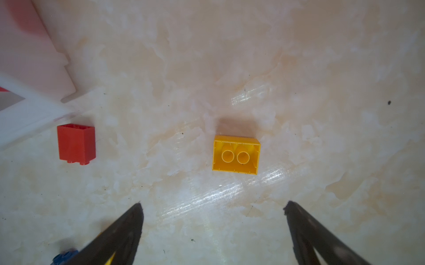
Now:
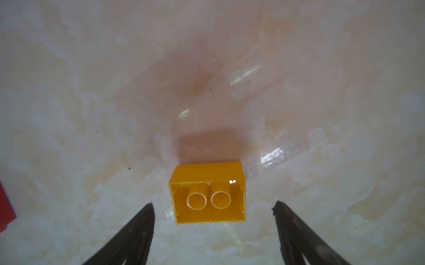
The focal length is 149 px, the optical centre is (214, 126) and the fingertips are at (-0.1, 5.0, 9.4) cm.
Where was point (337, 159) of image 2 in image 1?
[320, 148]
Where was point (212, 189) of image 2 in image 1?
[238, 149]
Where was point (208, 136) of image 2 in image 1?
[238, 119]
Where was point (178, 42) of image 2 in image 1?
[230, 60]
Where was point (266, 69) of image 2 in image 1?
[280, 83]
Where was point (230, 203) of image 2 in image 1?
[248, 161]
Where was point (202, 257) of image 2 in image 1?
[217, 211]
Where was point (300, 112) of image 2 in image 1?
[298, 113]
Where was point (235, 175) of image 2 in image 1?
[255, 142]
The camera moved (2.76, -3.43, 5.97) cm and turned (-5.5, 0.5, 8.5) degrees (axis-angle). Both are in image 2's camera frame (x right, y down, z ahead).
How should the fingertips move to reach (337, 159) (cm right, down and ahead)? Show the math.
Match in image 1: (320, 148)
Lens distortion: small
Without the rotation = (320, 148) rotated by (5.5, -0.5, -8.5) degrees = (319, 118)
Parallax in y = 118 − 159 = -41 px
Pixels from centre = 118 − 126 = -8 px
Depth = (focal length × move down − pixels from centre × move ahead) / parallax = (149 × (-3.43) − (-8) × 5.97) / (-41) = (-511.07 − (-47.76)) / (-41) = -463.31 / (-41) = 11.3 cm
Right of the camera = (x − centre x) × depth / focal length = (337 − 214) × 11.3 / 149 = 9.3 cm
Down from the camera = (y − centre y) × depth / focal length = (159 − 126) × 11.3 / 149 = 2.5 cm
Offset = (right, down, depth) − fingertips = (9.3, 2.5, 11.3) − (-0.1, 5.0, 9.4) = (9.4, -2.5, 1.9) cm
Between the fingers? no
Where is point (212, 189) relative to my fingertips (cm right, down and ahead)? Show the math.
Match in image 1: (238, 149)
Lens distortion: small
Without the rotation = (238, 149) rotated by (5.5, -0.5, -8.5) degrees = (239, 131)
Parallax in y = 131 − 189 = -58 px
Pixels from centre = 131 − 126 = 5 px
Depth = (focal length × move down − pixels from centre × move ahead) / parallax = (149 × (-3.43) − 5 × 5.97) / (-58) = (-511.07 − 29.85) / (-58) = -540.92 / (-58) = 9.3 cm
Right of the camera ≈ -0.1 cm
Down from the camera ≈ 3.7 cm
Offset = (right, down, depth) − fingertips = (-0.1, 3.7, 9.3) − (-0.1, 5.0, 9.4) = (0.0, -1.3, -0.1) cm
Between the fingers? maybe
